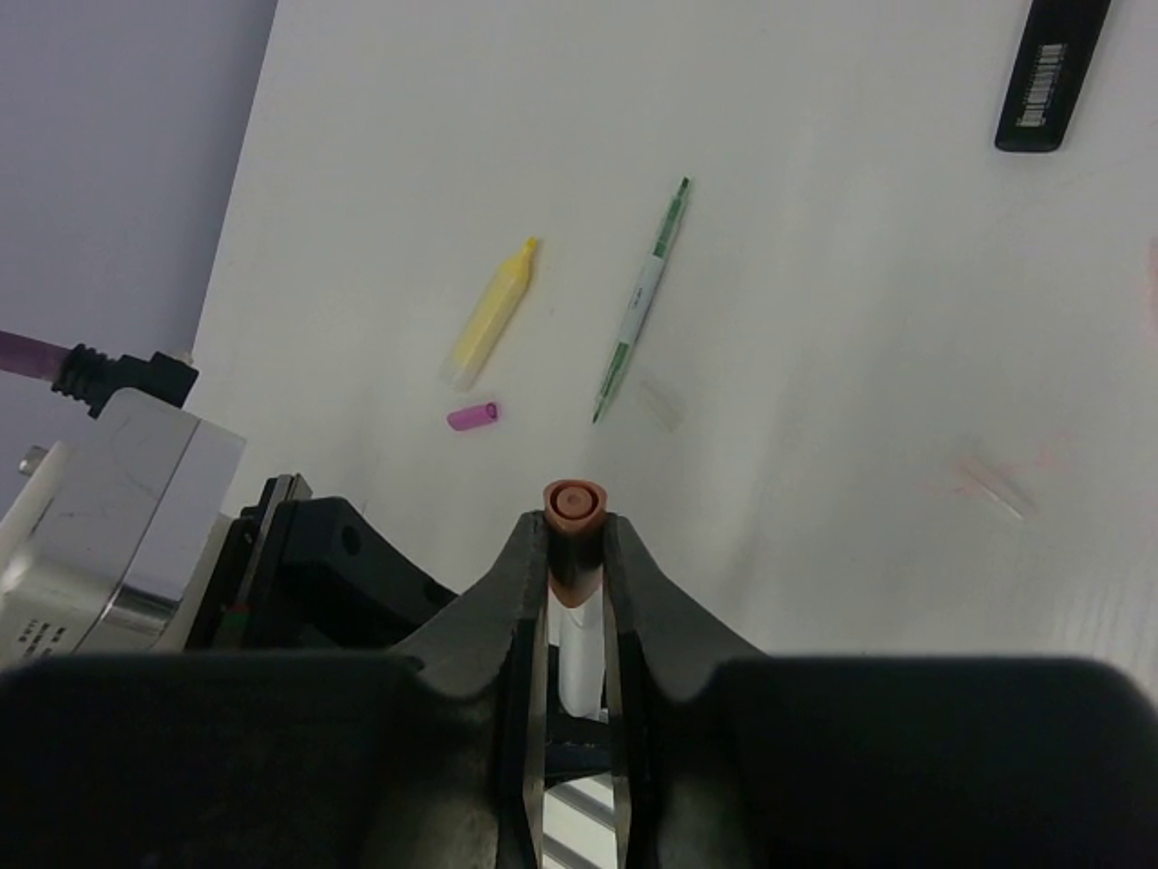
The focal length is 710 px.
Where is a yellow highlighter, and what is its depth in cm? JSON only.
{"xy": [509, 285], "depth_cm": 42.0}
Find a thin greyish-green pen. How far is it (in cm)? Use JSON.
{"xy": [654, 270], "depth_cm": 37.2}
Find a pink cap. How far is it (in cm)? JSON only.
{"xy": [480, 415], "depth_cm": 42.4}
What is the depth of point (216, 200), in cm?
66.7
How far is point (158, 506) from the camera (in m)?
0.115
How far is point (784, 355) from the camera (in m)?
0.334
